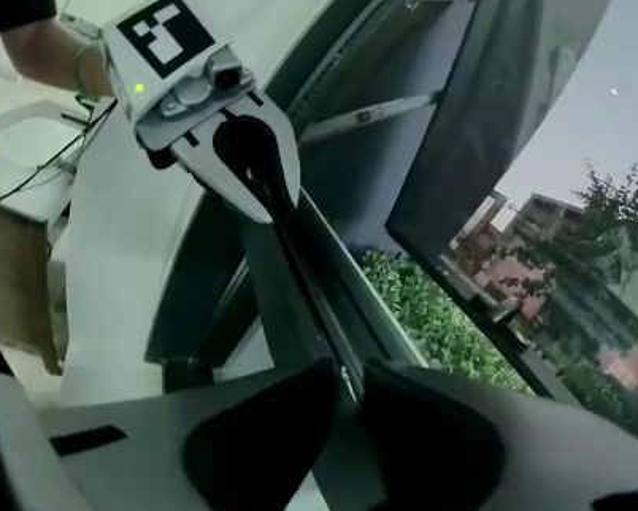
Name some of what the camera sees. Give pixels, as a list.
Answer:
- bar (307, 281)

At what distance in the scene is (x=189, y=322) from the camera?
1.986ft

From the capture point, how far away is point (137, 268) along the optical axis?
0.486 m

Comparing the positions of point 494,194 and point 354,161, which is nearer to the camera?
point 494,194

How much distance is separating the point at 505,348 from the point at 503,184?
272mm

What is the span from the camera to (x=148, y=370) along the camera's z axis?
2.133ft

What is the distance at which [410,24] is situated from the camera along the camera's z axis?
296 millimetres

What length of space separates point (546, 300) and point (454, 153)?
308mm

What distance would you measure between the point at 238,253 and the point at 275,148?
359 mm

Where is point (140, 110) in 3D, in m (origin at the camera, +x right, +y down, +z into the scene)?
(-0.124, -0.097, 0.129)

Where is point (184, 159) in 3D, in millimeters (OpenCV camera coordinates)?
(-102, -71, 163)

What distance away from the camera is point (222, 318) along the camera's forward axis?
619 millimetres

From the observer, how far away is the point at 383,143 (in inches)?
19.38

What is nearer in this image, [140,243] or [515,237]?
[515,237]

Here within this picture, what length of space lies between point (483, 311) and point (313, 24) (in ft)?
1.817

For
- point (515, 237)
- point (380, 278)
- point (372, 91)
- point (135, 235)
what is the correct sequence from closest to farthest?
point (515, 237) → point (372, 91) → point (135, 235) → point (380, 278)

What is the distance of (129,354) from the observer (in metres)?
0.637

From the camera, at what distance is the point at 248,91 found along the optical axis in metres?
0.174
